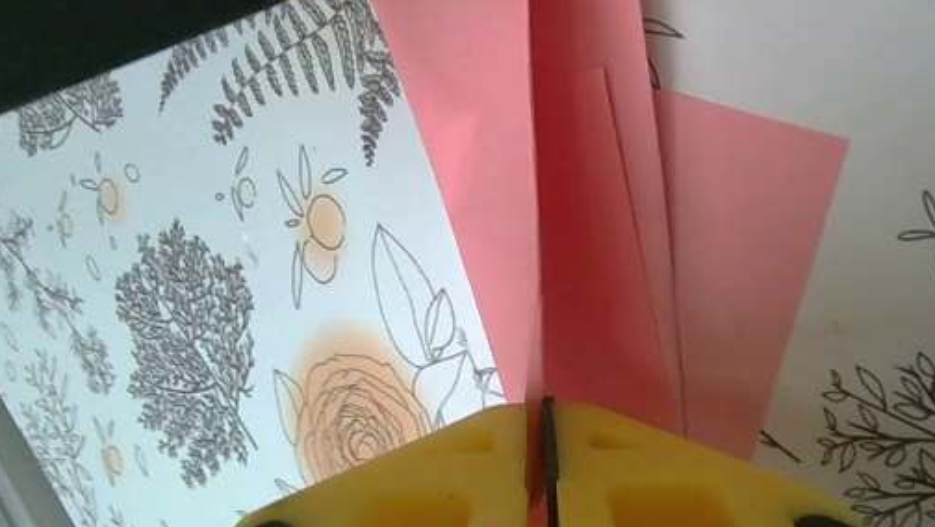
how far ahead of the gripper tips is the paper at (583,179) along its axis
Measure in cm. roughly 2.3 centimetres
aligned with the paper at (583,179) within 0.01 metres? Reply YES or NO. NO
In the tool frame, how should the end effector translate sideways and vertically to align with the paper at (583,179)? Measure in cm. 0.6 centimetres to the right, 2.6 centimetres up
